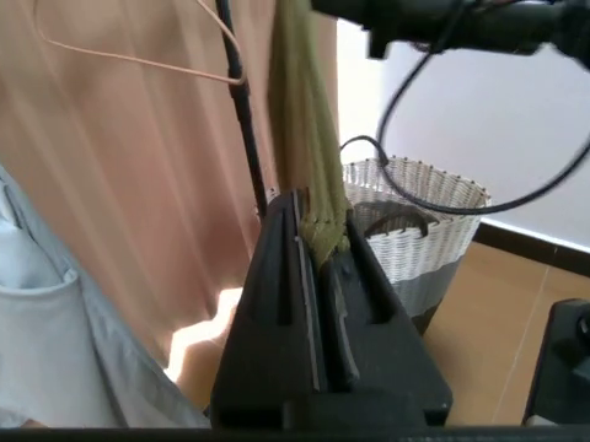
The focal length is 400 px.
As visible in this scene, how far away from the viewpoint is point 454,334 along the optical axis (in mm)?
1154

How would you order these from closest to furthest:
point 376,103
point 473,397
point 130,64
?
point 130,64 → point 473,397 → point 376,103

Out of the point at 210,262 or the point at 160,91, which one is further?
the point at 210,262

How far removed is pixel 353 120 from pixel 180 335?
3.265ft

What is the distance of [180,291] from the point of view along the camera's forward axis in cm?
106.6

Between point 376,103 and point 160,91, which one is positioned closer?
point 160,91

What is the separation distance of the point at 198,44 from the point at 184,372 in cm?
88.2

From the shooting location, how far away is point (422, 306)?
37.32 inches

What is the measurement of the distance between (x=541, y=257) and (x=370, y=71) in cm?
85.7

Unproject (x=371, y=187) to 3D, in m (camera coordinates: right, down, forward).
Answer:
(0.220, -0.098, 1.167)

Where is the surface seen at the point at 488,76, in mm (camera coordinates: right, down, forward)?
(573, -429, 1206)

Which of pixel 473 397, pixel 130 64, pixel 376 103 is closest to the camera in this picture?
pixel 130 64

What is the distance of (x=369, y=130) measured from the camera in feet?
5.020

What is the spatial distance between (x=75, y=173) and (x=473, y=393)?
1.059 meters

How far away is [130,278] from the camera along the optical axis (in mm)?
929

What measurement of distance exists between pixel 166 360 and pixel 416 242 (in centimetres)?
77.4

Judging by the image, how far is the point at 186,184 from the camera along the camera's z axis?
0.972 m

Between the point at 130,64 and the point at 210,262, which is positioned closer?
the point at 130,64

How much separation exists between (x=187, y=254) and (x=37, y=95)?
52.0cm

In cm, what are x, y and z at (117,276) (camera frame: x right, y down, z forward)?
(-40.9, 12.9, 89.6)

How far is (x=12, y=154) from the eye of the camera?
0.652 m

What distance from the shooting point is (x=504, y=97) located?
3.991 feet

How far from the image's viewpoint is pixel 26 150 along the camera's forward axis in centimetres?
66.8
